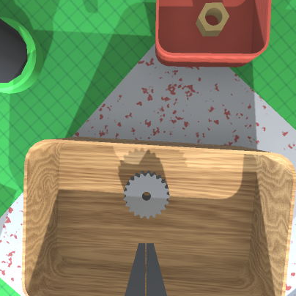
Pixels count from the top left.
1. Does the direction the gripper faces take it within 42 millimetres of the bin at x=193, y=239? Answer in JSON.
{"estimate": false}
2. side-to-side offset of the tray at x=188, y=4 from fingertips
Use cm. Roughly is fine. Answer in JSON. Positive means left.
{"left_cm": -5}
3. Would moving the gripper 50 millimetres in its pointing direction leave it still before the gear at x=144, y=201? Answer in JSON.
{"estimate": true}
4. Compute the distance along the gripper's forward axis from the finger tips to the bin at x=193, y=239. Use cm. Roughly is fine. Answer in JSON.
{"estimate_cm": 13}
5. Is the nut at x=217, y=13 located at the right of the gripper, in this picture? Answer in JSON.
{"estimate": true}
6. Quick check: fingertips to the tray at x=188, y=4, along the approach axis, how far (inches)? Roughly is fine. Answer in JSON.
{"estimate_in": 5}
